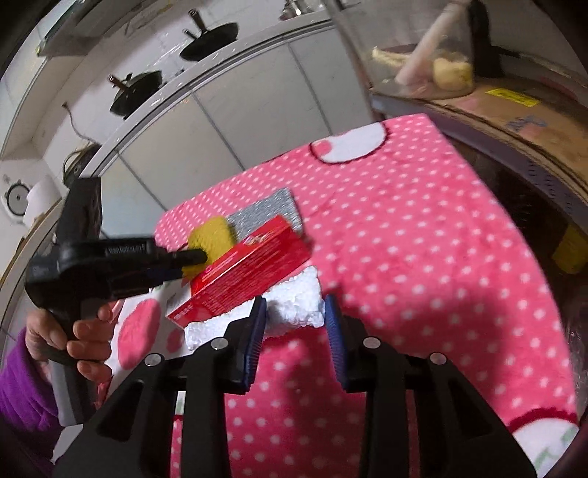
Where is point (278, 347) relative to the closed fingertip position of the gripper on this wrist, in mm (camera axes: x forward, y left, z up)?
(25, 13, -40)

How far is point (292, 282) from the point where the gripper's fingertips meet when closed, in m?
0.014

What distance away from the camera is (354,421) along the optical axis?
97mm

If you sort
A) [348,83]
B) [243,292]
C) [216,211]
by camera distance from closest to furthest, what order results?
[243,292] → [216,211] → [348,83]

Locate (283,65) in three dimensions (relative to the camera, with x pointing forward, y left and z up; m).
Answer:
(0.642, 0.041, 0.646)

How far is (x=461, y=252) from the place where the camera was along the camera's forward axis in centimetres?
13.3

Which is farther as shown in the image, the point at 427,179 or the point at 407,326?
the point at 427,179

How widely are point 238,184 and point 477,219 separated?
31.9cm

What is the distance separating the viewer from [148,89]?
27.33 inches

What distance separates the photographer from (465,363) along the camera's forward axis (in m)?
0.089

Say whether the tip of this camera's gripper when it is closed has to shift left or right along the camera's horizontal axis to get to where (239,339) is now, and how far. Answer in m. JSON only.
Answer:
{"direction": "left", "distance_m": 0.024}

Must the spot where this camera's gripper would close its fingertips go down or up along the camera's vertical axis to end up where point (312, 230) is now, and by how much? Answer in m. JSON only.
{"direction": "up", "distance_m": 0.048}

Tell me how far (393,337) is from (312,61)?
908mm

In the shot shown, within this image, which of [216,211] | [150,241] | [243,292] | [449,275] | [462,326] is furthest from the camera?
[216,211]

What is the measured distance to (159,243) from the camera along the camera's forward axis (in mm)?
361

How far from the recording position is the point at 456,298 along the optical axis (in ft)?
0.384

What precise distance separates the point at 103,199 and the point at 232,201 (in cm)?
88.7

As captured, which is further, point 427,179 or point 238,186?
point 238,186

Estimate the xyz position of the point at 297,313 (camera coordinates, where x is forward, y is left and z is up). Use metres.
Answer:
(0.123, -0.001, -0.040)

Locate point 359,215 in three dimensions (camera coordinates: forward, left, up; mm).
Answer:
(204, -61, 25)

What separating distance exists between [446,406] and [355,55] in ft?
1.618

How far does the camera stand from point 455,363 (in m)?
0.092

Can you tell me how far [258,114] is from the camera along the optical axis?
0.749 m

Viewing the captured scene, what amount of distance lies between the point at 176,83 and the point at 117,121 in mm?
805

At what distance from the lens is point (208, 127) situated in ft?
2.386

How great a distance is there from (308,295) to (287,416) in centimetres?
8.4

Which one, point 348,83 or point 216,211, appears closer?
point 216,211
